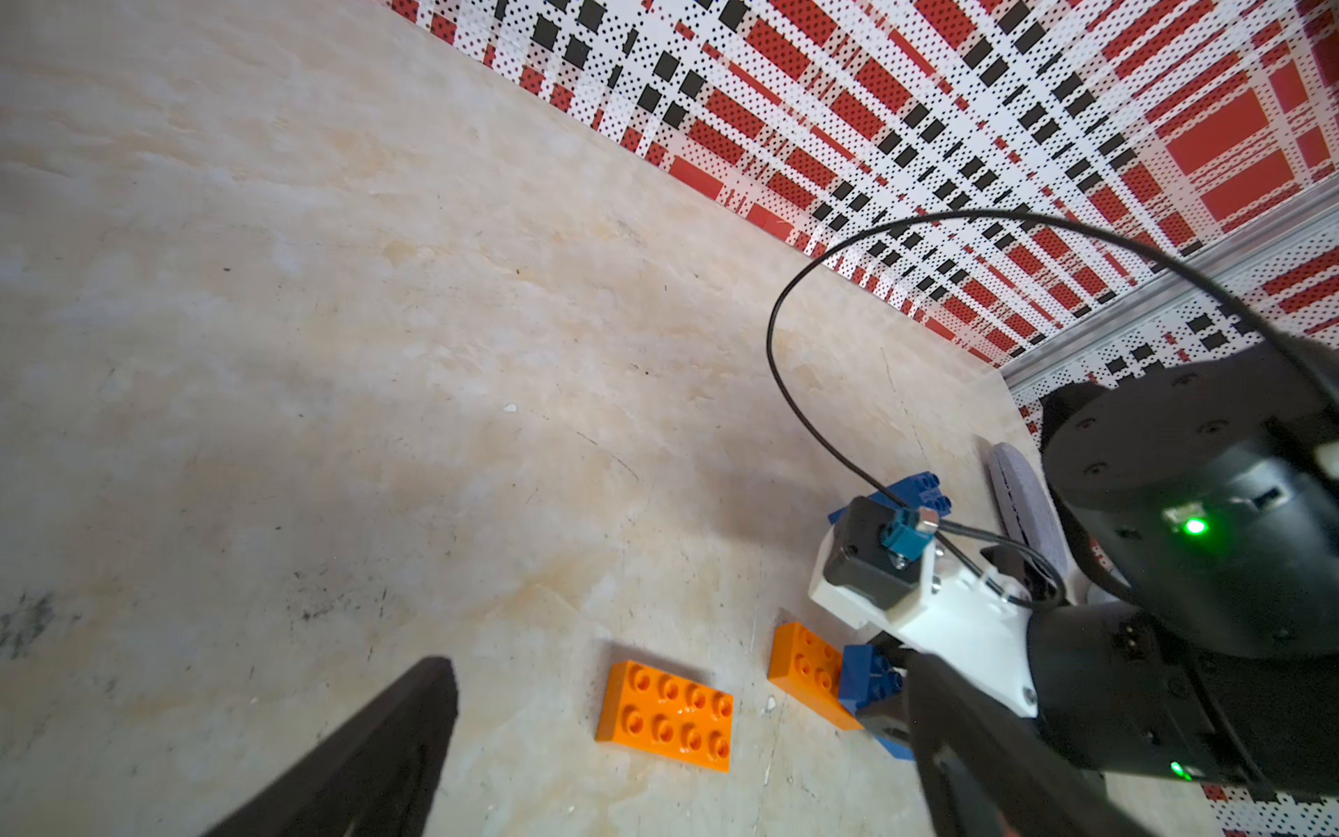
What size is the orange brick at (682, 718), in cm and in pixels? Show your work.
Actual size ≈ 6.5 cm
Endpoints: (605, 699), (731, 730)
Size in the image = √((731 − 605)² + (730 − 699)²) = 130 px
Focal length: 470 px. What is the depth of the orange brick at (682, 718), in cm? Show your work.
Depth = focal length × actual size ÷ size in the image = 470 × 6.5 ÷ 130 = 23.5 cm
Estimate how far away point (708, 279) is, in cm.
44.6
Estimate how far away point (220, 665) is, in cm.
16.4
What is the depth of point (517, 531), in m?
0.241
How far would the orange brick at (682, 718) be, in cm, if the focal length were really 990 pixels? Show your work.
Depth = focal length × actual size ÷ size in the image = 990 × 6.5 ÷ 130 = 49.5 cm
